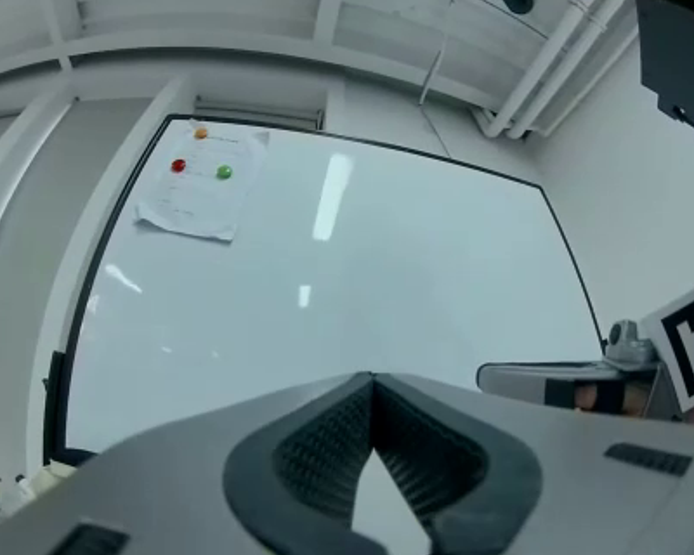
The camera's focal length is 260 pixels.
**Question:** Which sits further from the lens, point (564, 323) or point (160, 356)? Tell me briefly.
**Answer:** It's point (564, 323).

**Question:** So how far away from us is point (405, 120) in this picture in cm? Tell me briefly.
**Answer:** Around 132 cm.

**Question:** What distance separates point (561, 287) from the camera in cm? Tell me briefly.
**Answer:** Depth: 60 cm.

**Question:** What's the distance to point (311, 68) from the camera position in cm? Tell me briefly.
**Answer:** 130 cm from the camera.

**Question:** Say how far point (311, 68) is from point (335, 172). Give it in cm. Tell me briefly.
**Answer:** Straight line: 127 cm.

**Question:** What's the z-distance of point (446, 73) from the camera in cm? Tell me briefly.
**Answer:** About 138 cm from the camera.

